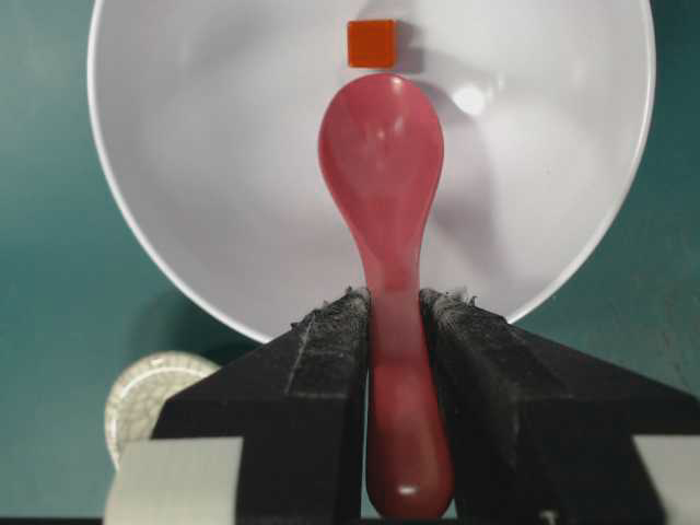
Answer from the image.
The spot at pixel (x=173, y=153) is less than 50 cm from camera, true? Yes or no?
yes
What distance separates the spot at pixel (x=34, y=36) from the camera, in centimetres?
27.7 cm
Would the spot at pixel (x=401, y=393) be farther from the viewpoint than the spot at pixel (x=294, y=303)? Yes or no?
no
Estimate how far from the lens the spot at pixel (x=563, y=54) is. (in centimetres)
21.3 cm
Straight-line distance, the spot at pixel (x=79, y=322) to the spot at pixel (x=588, y=464), in centimetres?
26.3 cm
Give me the range from the camera to the spot at pixel (x=588, y=464). (in centimetres)
7.6 cm
Depth of the spot at pixel (x=79, y=322) from the viewer, in centimetres?
29.9 cm
What is the distance between the spot at pixel (x=294, y=303) and the spot at pixel (x=173, y=153), measured point to point, in centimetres?
6.3 cm
